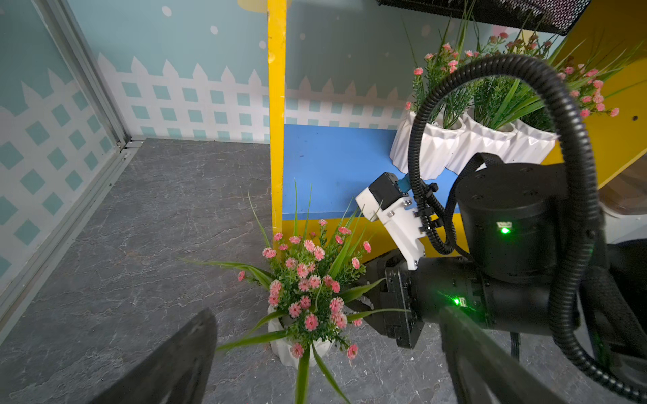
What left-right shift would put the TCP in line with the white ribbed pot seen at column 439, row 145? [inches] Right: 6.2 in
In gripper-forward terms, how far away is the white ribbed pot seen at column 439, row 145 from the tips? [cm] 25.0 cm
